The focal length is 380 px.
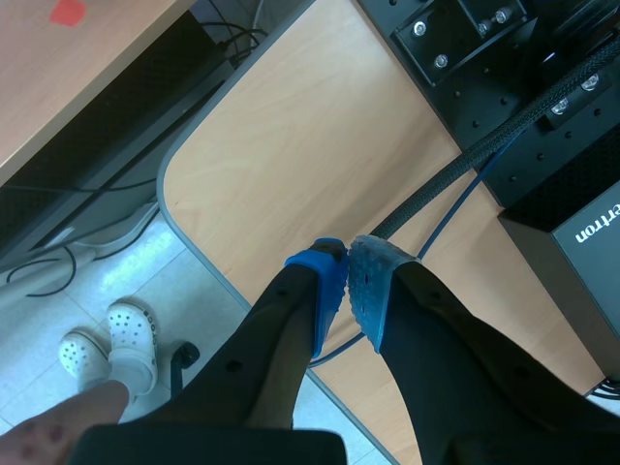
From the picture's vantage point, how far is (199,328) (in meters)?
1.124

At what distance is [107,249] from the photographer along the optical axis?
41.55 inches

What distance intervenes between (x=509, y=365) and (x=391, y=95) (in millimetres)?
301

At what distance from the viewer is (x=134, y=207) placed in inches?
36.40

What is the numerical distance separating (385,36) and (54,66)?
0.913 feet

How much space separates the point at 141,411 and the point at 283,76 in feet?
3.964

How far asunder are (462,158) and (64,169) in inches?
18.21

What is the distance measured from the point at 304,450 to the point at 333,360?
1.148ft

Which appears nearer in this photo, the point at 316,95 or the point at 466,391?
the point at 466,391

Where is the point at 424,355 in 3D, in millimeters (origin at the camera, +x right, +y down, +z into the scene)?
(25, 26, 86)

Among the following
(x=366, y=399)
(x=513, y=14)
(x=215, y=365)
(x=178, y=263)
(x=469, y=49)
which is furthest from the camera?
(x=178, y=263)

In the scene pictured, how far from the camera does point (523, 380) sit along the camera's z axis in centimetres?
6.3

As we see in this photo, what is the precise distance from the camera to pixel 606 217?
285 millimetres

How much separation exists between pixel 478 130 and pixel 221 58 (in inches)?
12.92

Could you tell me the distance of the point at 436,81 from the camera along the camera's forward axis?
31.3 cm

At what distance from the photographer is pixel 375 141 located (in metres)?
0.334

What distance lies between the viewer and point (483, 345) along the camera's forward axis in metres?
0.071

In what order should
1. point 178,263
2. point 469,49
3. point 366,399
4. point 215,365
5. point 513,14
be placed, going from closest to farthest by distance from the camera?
point 215,365 → point 513,14 → point 469,49 → point 366,399 → point 178,263

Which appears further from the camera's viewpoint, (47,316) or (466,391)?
(47,316)

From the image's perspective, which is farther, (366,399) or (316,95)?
(366,399)

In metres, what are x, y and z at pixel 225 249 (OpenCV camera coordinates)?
(-0.080, 0.009, 0.347)

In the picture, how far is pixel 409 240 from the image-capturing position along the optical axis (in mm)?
356

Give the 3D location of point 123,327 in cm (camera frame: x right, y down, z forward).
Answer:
(-52.1, 24.2, 104.1)
